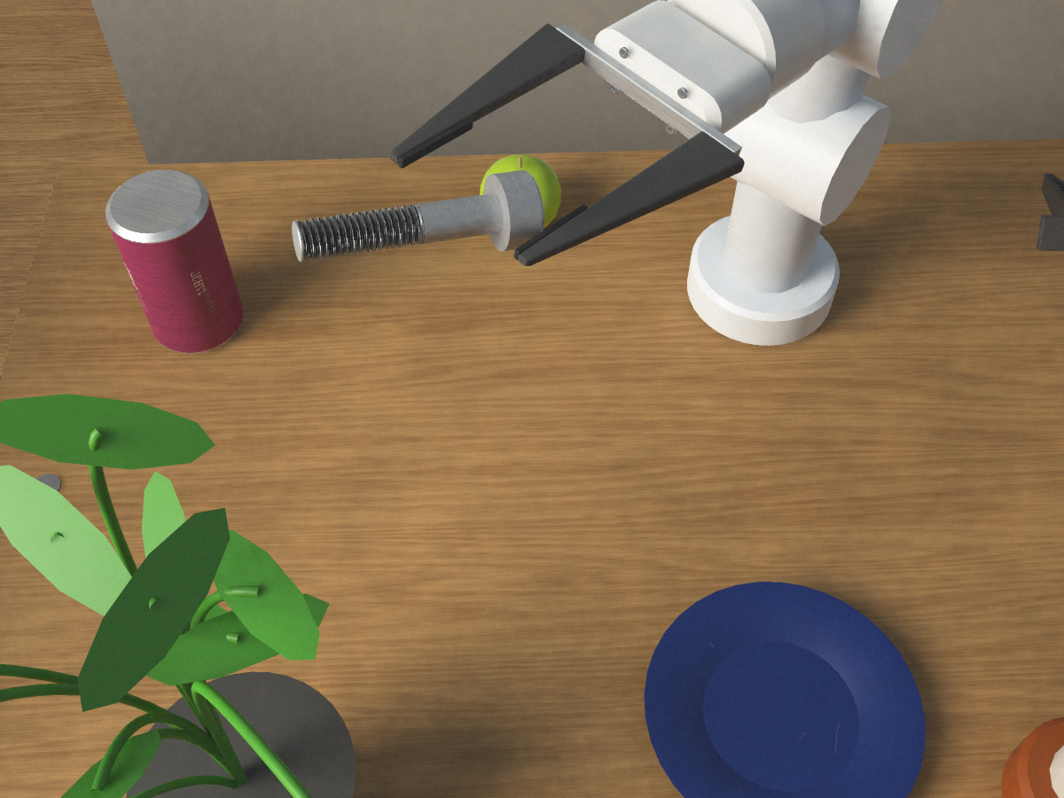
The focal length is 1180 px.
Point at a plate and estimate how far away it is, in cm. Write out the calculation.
Location: (782, 700)
Edges: (645, 689), (917, 689)
Apparent size = 917 − 645 = 272 px
True size ≈ 15.7 cm
Depth = focal length × true size / apparent size = 1180 × 15.7 / 272 = 68.1 cm
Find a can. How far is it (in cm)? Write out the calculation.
Location: (176, 260)
Edges: (144, 173), (213, 347)
Apparent size = √((213 − 144)² + (347 − 173)²) = 187 px
True size ≈ 13.1 cm
Depth = focal length × true size / apparent size = 1180 × 13.1 / 187 = 82.7 cm
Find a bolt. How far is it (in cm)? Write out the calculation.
Location: (426, 222)
Edges: (295, 246), (543, 205)
Apparent size = √((543 − 295)² + (246 − 205)²) = 251 px
True size ≈ 9.6 cm
Depth = focal length × true size / apparent size = 1180 × 9.6 / 251 = 45.1 cm
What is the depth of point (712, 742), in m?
0.674
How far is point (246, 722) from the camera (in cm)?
34.1
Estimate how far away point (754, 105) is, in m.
0.530
